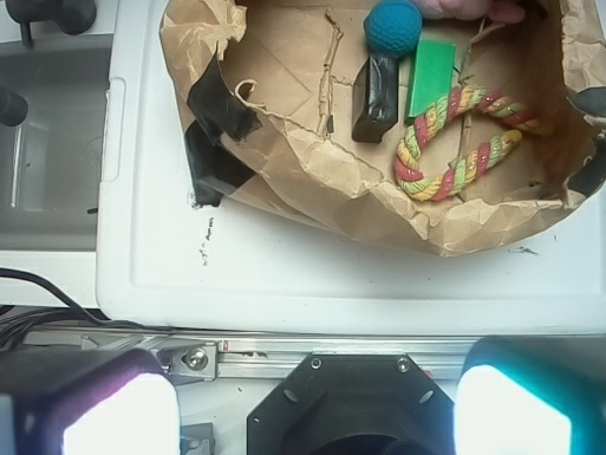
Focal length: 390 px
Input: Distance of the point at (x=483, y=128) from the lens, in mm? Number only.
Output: 288
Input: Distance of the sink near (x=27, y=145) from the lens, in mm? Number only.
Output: 312
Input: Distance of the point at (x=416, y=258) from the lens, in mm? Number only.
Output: 287
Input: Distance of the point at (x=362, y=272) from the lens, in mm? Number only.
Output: 287
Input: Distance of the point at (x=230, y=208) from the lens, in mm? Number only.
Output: 292
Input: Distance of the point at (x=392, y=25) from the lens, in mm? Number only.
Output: 268
